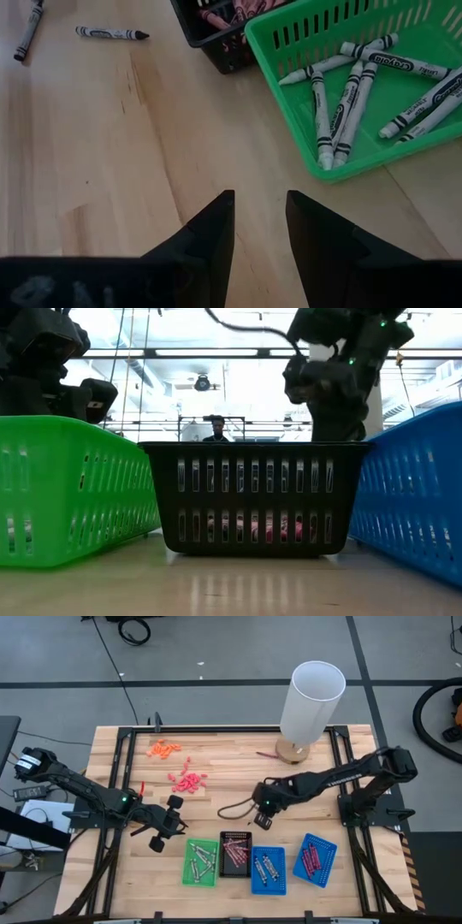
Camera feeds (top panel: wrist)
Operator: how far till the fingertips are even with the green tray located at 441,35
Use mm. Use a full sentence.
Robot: Counting only the direction the gripper points, the green tray located at 441,35 is ahead of the jaw tips by 121 mm.
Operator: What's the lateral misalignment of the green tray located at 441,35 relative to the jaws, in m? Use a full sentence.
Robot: With respect to the gripper tips, the lateral displacement of the green tray located at 441,35 is 0.137 m right.
